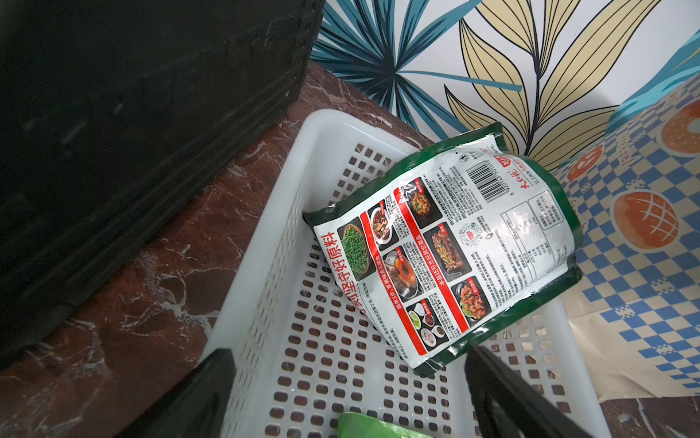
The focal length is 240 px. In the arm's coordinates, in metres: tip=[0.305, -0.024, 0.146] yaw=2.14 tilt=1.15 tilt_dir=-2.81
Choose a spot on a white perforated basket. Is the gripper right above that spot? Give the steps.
White perforated basket: at (319, 367)
Going straight down, the gripper lands at: (273, 380)
Error right in the image ≈ 0.036 m
Error up in the image ≈ 0.010 m
Image right, in the arm's axes = (cos(yaw), sin(yaw)) = (cos(2.14), sin(2.14)) = (-0.539, 0.842)
Image up, in the arm's axes = (-sin(yaw), cos(yaw)) = (-0.842, -0.539)
Move = error right × image right + error up × image up = 0.036 × (-0.539, 0.842) + 0.010 × (-0.842, -0.539) = (-0.028, 0.025) m
Goal = tip + move = (0.305, -0.024) + (-0.028, 0.025) = (0.277, 0.001) m
Distance to move = √((-0.028)² + 0.025²) = 0.038 m
Lined up (within 0.02 m)? 0.038 ≥ 0.02, so no
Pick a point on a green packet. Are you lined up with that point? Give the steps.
Green packet: at (450, 244)
Going straight down, the gripper lands at: (273, 380)
Error right in the image ≈ 0.116 m
Error up in the image ≈ 0.093 m
Image right, in the arm's axes = (cos(yaw), sin(yaw)) = (cos(2.14), sin(2.14)) = (-0.539, 0.842)
Image up, in the arm's axes = (-sin(yaw), cos(yaw)) = (-0.842, -0.539)
Move = error right × image right + error up × image up = 0.116 × (-0.539, 0.842) + 0.093 × (-0.842, -0.539) = (-0.141, 0.048) m
Goal = tip + move = (0.305, -0.024) + (-0.141, 0.048) = (0.164, 0.024) m
Distance to move = √((-0.141)² + 0.048²) = 0.149 m
Lined up (within 0.02 m)? 0.149 ≥ 0.02, so no
